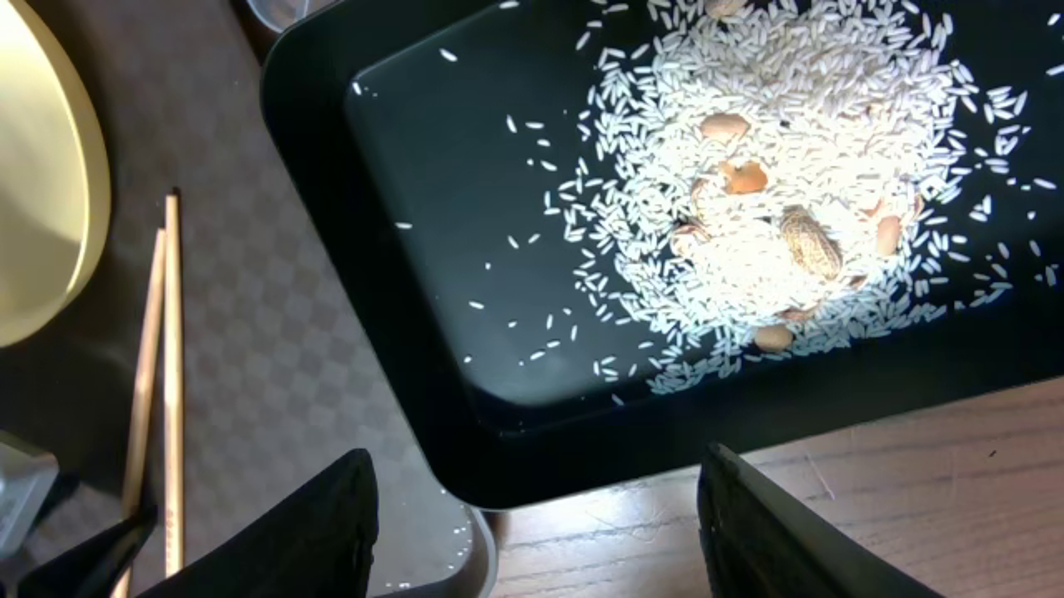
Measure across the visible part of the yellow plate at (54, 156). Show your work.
Actual size ~ 12.3 cm
Opposite edges: (55, 39), (55, 314)
Size in pixels = 314 - 39 = 275 px
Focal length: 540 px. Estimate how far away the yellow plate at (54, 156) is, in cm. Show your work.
Distance = focal length * actual size / size in pixels = 540 * 12.3 / 275 = 24.2 cm
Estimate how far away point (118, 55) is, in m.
0.226
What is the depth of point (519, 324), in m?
0.229
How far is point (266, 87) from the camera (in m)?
0.178
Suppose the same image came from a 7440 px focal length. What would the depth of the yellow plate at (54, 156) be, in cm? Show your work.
Distance = focal length * actual size / size in pixels = 7440 * 12.3 / 275 = 332.8 cm
